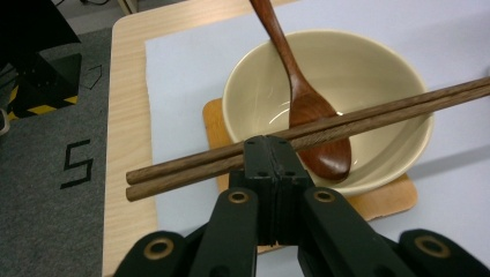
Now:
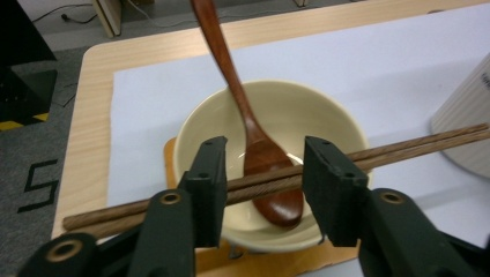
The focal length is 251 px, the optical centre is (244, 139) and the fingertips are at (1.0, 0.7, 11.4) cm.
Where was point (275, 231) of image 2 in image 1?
[325, 184]
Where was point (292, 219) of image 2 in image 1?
[341, 173]
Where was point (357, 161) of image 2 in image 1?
[417, 104]
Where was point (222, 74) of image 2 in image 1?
[264, 27]
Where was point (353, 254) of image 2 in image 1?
[402, 206]
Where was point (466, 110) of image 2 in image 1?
out of view
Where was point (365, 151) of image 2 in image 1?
[426, 94]
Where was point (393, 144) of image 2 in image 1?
[457, 86]
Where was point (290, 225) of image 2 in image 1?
[339, 179]
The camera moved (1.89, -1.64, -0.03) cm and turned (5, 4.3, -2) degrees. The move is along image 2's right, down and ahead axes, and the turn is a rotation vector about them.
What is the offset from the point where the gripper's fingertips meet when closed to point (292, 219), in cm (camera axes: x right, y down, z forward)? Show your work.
Same point in image 1: (341, 173)
Lens distortion: small
With the camera's turn undone = (341, 173) rotated by (-5, -4.3, 2) degrees = (320, 197)
Parallax in x = 320 - 292 = 28 px
Pixels from centre = 320 - 244 = 76 px
Depth = (focal length · move right - pixels from centre · move ahead) / parallax = (251 · 1.89 - 76 · (-0.03)) / 28 = (474.39 - (-2.28)) / 28 = 476.67 / 28 = 17.0 cm
Right of the camera = (x - centre x) · depth / focal length = (292 - 244) · 17.0 / 251 = 3.3 cm
Down from the camera = (y - centre y) · depth / focal length = (219 - 139) · 17.0 / 251 = 5.4 cm
Offset = (right, down, depth) - fingertips = (3.3, 5.4, 17.0) - (1.0, 0.7, 11.4) = (2.3, 4.7, 5.6) cm
Would closing now pinch that exact spot? no
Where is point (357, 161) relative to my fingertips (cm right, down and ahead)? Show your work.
Same point in image 1: (417, 104)
Lens distortion: small
With the camera's turn undone = (417, 104) rotated by (-5, -4.3, 2) degrees = (390, 133)
Parallax in x = 390 - 357 = 33 px
Pixels from centre = 390 - 244 = 146 px
Depth = (focal length · move right - pixels from centre · move ahead) / parallax = (251 · 1.89 - 146 · (-0.03)) / 33 = (474.39 - (-4.38)) / 33 = 478.77 / 33 = 14.5 cm
Right of the camera = (x - centre x) · depth / focal length = (357 - 244) · 14.5 / 251 = 6.5 cm
Down from the camera = (y - centre y) · depth / focal length = (161 - 139) · 14.5 / 251 = 1.3 cm
Offset = (right, down, depth) - fingertips = (6.5, 1.3, 14.5) - (1.0, 0.7, 11.4) = (5.5, 0.6, 3.1) cm
Would closing now pinch that exact spot? no
